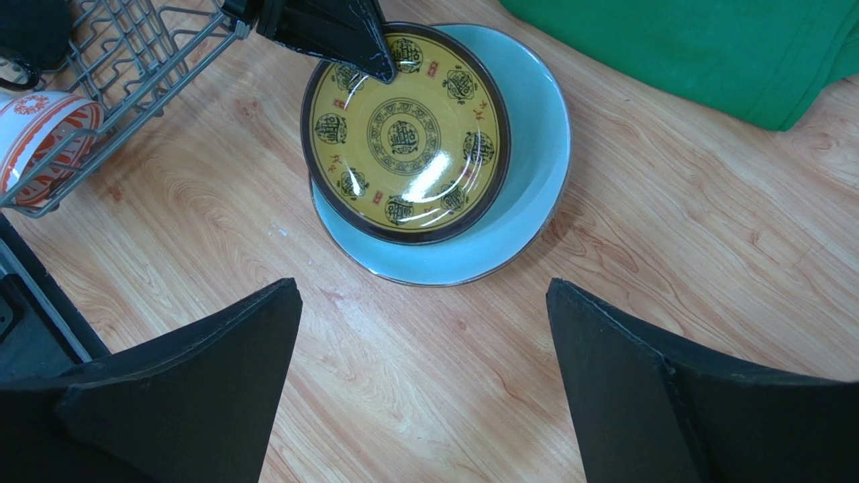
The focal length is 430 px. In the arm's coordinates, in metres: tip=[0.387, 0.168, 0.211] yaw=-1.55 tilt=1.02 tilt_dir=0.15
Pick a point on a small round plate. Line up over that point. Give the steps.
Small round plate: at (404, 138)
Where the gripper would land: (478, 292)
Gap right in the image ≈ -0.041 m
Gap up in the image ≈ 0.103 m
Image right, in the arm's axes = (cos(yaw), sin(yaw)) = (cos(-1.55), sin(-1.55)) = (0.021, -1.000)
Image up, in the arm's axes = (-sin(yaw), cos(yaw)) = (1.000, 0.021)
Move = gap right * image right + gap up * image up = -0.041 * (0.021, -1.000) + 0.103 * (1.000, 0.021) = (0.102, 0.043) m
Target = tip + move = (0.387, 0.168) + (0.102, 0.043) = (0.489, 0.211) m
Length of the move = sqrt(0.102^2 + 0.043^2) = 0.111 m
Lined up before the move (within 0.02 m)? 0.111 >= 0.02, so no
